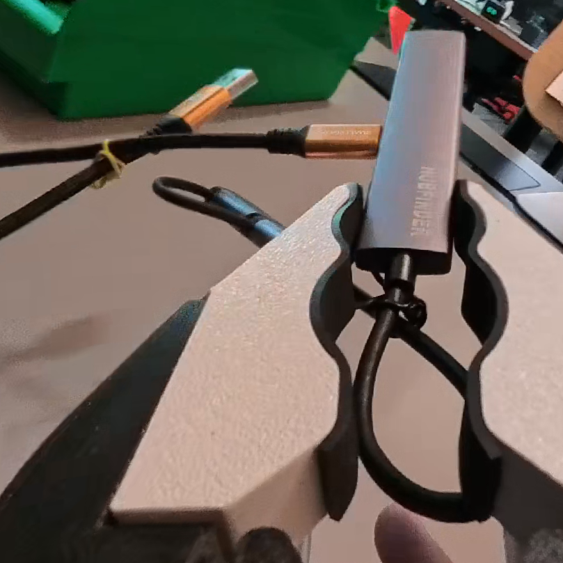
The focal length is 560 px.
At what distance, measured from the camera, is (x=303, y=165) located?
15.19 inches

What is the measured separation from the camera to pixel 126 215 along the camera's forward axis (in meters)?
0.28

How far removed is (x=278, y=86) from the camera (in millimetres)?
428

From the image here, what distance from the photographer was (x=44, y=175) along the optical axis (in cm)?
28.1

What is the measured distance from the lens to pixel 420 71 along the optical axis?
16.1cm

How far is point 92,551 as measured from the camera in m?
0.07
